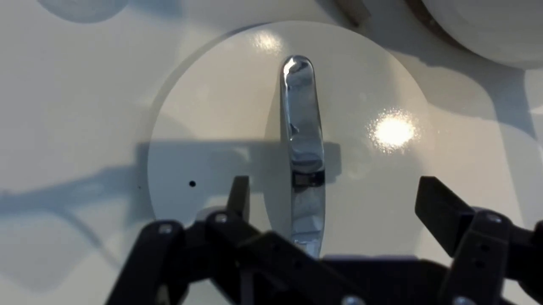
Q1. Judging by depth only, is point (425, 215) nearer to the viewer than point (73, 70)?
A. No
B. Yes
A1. B. Yes

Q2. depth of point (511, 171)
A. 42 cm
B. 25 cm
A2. B. 25 cm

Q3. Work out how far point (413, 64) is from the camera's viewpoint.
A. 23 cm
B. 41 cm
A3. A. 23 cm

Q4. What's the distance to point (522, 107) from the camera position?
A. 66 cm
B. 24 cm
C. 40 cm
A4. B. 24 cm

